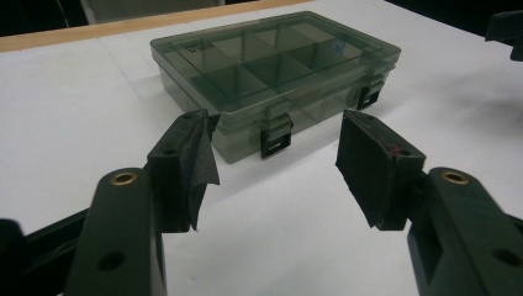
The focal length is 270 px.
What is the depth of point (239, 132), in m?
0.181
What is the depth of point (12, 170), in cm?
18.3
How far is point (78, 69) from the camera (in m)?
0.281
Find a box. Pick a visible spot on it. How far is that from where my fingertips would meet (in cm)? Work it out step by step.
Where the fingertips would meet: at (273, 136), depth ≈ 10.8 cm
Box: at (275, 72), depth ≈ 26.1 cm
Ahead = object depth - fingertip depth = 26.1 - 10.8 = 15.3 cm
Right of the fingertips ≈ 0.9 cm
Down from the fingertips ≈ -7.0 cm
Straight-line distance = sqrt(ahead^2 + right^2 + down^2) = sqrt(15.3^2 + 0.9^2 + (-7.0)^2) = 16.8 cm
